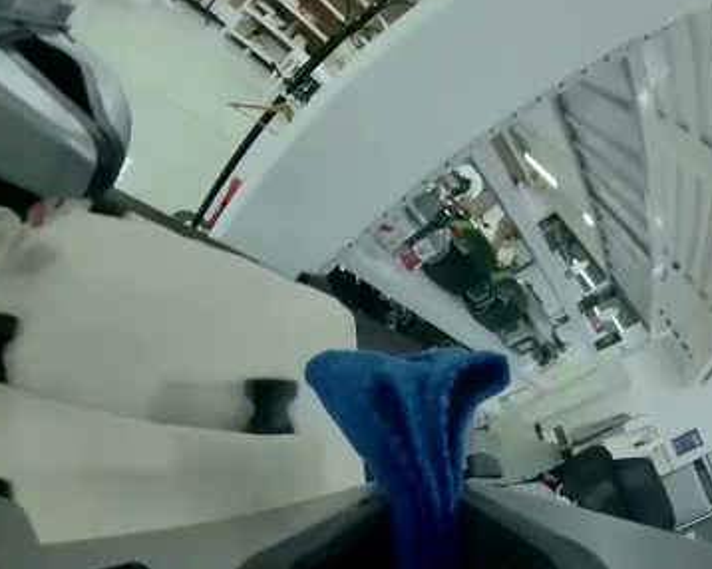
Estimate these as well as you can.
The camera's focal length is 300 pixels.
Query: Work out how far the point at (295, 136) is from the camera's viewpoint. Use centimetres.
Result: about 49.5 centimetres
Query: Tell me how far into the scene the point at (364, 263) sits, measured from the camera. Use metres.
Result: about 0.832 metres
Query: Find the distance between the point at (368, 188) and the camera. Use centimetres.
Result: about 56.7 centimetres
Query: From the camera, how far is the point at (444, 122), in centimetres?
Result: about 47.8 centimetres
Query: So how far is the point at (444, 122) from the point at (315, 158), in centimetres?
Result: about 22.6 centimetres
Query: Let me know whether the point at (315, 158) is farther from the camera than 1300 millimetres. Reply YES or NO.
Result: NO
